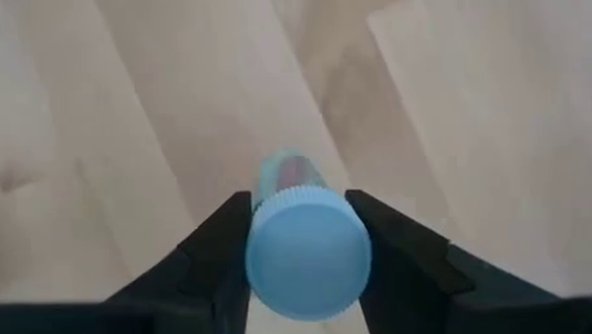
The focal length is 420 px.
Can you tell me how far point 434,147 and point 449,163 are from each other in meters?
0.013

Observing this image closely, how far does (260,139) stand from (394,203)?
8.8 cm

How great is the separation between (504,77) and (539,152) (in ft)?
0.165

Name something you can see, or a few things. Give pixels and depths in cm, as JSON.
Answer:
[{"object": "small medicine bottle", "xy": [305, 247], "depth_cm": 8.6}]

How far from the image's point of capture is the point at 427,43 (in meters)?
0.252

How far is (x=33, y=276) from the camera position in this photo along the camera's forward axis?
0.766 feet

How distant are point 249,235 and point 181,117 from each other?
169 millimetres

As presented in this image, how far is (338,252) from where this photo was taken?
0.283 ft

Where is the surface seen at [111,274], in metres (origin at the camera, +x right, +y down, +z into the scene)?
(-0.108, 0.063, 0.239)

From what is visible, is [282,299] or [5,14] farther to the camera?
[5,14]

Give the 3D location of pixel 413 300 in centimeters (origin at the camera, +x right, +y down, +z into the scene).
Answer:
(1.9, 2.2, 7.1)

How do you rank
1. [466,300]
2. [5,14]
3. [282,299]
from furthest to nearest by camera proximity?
[5,14]
[282,299]
[466,300]

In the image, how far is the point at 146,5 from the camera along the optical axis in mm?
231

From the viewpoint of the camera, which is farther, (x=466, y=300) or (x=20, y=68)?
(x=20, y=68)

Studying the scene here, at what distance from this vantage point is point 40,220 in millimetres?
232

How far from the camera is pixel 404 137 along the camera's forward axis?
25.4cm

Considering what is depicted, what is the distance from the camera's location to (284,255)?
0.281ft

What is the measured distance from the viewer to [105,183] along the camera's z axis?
0.771 feet
